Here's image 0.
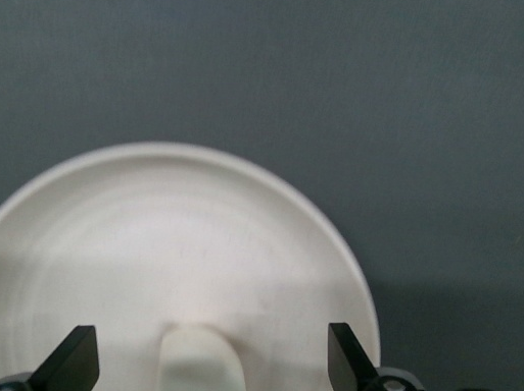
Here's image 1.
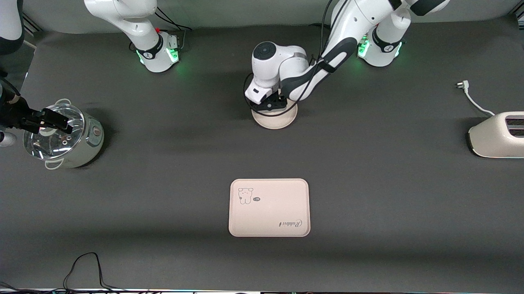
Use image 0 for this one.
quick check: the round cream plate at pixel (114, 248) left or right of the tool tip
left
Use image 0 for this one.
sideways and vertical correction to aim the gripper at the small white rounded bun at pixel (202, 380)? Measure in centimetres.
0.8 to the left, 3.2 down
